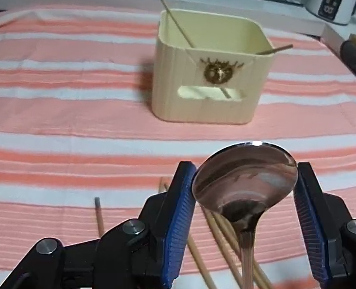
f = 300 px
Query: How far is the metal spoon @ (244,185) from me, looking through this camera? Measure in m.
Result: Roughly 0.11 m
Query: Tell me which of the spot at pixel (296,79) and the cream utensil holder @ (209,74) sits nearer to the lens.
Result: The cream utensil holder @ (209,74)
Query: Which one's further back, the spot at pixel (318,36) or the spot at pixel (215,148)?
Result: The spot at pixel (318,36)
Query: What distance is the spot at pixel (163,269) from the camera at? Measure in m.
Result: Roughly 0.08 m
Query: Checking: how far is the spot at pixel (215,148) from the metal spoon @ (244,185)? Measure in m.
Result: Roughly 0.31 m
Query: Camera distance of the spot at pixel (307,271)? Measure in m.
Result: Roughly 0.29 m
Query: Is the spot at pixel (175,237) or the spot at pixel (163,164) the nearer one?
Result: The spot at pixel (175,237)
